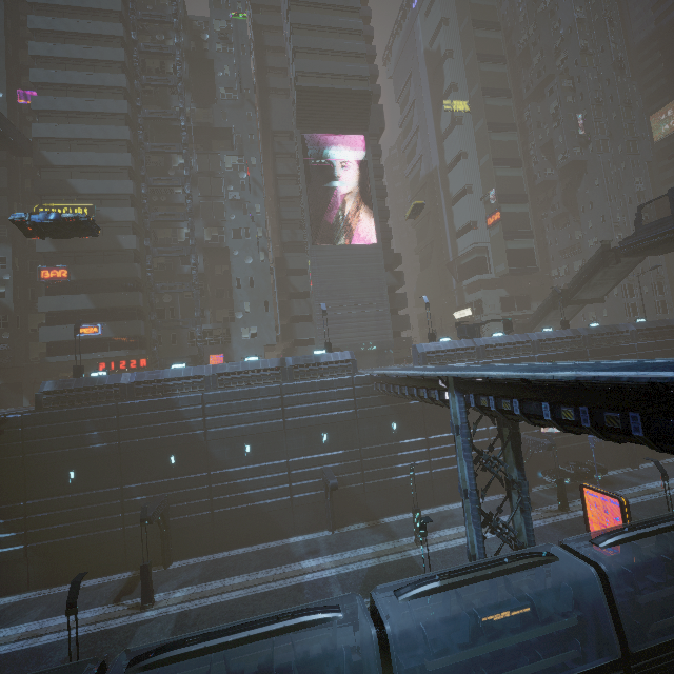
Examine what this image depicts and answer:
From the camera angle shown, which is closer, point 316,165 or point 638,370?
point 638,370

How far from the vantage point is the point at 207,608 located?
19.3m

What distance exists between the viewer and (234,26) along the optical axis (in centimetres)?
4275

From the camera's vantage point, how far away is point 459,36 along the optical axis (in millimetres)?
58031

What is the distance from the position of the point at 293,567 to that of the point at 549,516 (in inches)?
756

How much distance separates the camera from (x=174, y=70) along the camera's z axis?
134 feet

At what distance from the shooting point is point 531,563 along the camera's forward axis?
12320mm

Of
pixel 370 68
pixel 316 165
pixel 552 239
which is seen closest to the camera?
pixel 370 68

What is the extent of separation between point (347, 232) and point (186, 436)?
4736cm

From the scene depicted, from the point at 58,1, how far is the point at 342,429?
53.5 m

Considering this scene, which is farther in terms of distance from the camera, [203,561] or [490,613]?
[203,561]

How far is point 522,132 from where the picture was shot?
6500 centimetres

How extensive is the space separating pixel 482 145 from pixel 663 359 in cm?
5572

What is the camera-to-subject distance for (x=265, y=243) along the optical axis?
134 ft

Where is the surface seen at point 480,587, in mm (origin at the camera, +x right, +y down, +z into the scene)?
(6525, 11353, 15297)

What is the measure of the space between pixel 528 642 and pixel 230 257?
130ft

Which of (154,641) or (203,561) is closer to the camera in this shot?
(154,641)

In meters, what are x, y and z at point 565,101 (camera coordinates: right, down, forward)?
(37.91, -39.13, 56.03)

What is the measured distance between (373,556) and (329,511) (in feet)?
16.9

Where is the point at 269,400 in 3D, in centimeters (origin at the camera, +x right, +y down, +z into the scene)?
(-542, 509, 2691)

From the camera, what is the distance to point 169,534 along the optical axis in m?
24.4

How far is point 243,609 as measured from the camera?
1892 centimetres

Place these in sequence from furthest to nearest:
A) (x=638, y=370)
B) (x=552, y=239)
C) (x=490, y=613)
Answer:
(x=552, y=239) > (x=490, y=613) > (x=638, y=370)
